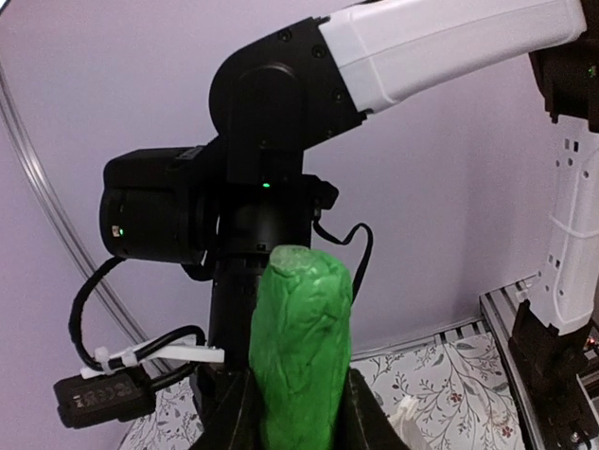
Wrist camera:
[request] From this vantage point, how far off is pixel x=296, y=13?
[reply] 38.1 centimetres.
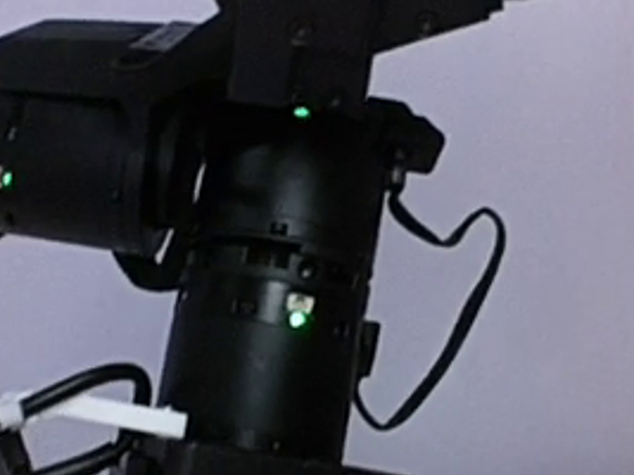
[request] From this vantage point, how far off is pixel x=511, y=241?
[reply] 52.9 centimetres.
